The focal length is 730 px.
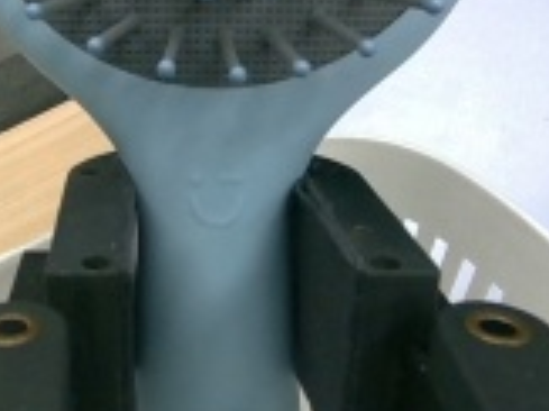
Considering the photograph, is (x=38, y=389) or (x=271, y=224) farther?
(x=271, y=224)

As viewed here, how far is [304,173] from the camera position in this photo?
99 mm

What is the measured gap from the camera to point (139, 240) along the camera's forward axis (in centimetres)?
9.4

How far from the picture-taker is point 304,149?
0.309 ft

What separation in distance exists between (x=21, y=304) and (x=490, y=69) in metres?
0.351

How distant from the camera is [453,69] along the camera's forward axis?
386 millimetres

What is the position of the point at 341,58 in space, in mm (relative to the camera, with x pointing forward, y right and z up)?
(89, 8, 18)

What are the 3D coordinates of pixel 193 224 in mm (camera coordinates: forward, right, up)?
(92, -10, -2)

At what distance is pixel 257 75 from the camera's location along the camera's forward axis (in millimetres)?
88

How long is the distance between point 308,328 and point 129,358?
0.025 m

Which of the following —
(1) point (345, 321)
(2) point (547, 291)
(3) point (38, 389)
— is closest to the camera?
(3) point (38, 389)

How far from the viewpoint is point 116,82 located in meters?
0.086

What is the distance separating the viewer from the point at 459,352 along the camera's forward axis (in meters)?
0.072

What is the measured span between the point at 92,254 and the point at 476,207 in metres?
0.109

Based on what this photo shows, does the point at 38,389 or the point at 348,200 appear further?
the point at 348,200

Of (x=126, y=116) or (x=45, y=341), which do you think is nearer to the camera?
(x=45, y=341)

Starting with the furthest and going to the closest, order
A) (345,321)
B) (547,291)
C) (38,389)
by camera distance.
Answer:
(547,291) → (345,321) → (38,389)

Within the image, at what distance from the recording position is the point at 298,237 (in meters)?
0.096

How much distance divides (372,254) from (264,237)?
18 millimetres

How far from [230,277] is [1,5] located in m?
0.044

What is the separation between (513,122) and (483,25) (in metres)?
0.088

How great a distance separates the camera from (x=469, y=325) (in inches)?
3.00

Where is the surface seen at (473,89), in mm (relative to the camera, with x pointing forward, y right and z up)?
(374, 94, 57)
